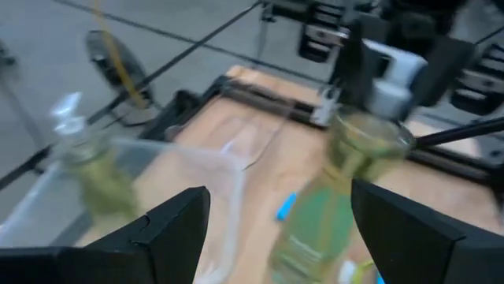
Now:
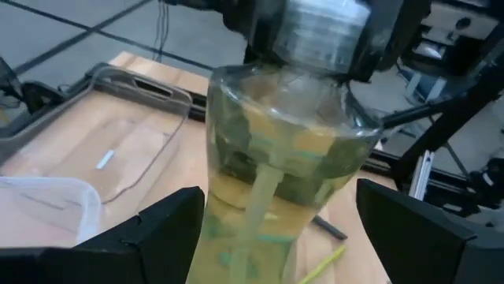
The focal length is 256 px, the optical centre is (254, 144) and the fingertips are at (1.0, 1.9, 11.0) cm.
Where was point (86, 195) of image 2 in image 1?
[232, 163]
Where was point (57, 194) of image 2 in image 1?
[212, 161]
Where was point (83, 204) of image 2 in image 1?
[231, 169]
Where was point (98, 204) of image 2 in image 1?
[239, 170]
